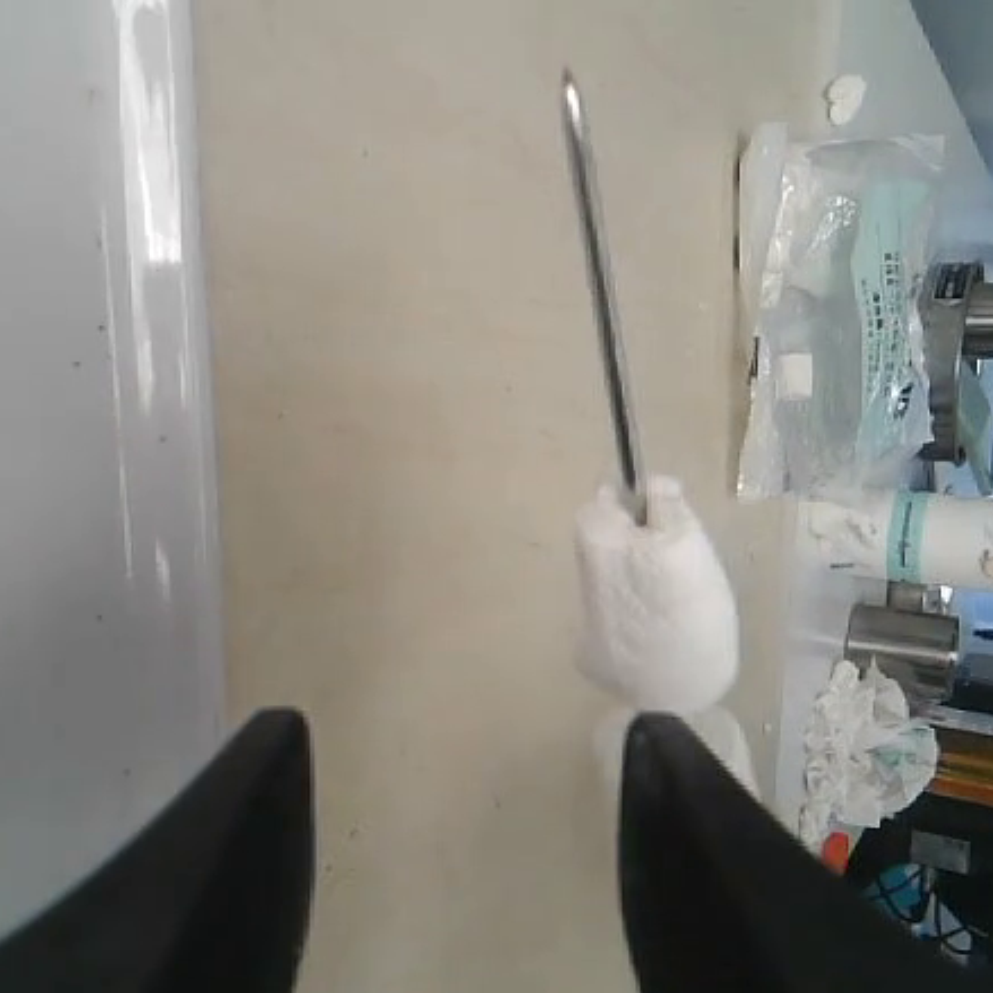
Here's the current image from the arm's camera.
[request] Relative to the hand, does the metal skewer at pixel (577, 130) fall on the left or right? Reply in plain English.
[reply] To reach the metal skewer at pixel (577, 130), the hand has to go right.
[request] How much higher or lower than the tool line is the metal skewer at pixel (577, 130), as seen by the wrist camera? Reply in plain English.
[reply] In the gripper's frame, the metal skewer at pixel (577, 130) sits relative to its pointing line, up or down, at 53 mm up.
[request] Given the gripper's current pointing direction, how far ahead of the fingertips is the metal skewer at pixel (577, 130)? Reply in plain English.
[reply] Depth-wise, along the approach, the metal skewer at pixel (577, 130) lies in front of the fingers by 319 mm.
